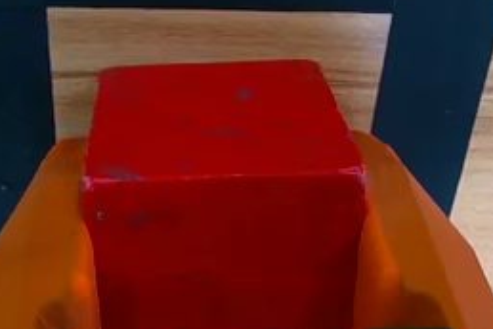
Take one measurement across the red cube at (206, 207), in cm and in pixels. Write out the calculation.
True size ≈ 4.1 cm
Endpoints: (85, 214), (365, 198)
Apparent size = √((365 - 85)² + (214 - 198)²) = 280 px
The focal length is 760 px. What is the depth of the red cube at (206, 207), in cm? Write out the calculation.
Distance from the camera = focal length · true size / apparent size = 760 · 4.1 / 280 = 11.1 cm
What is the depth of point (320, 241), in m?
0.113
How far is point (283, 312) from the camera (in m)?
0.119
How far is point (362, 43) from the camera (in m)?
0.138
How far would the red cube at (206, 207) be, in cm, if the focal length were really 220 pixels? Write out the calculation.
Distance from the camera = focal length · true size / apparent size = 220 · 4.1 / 280 = 3.2 cm
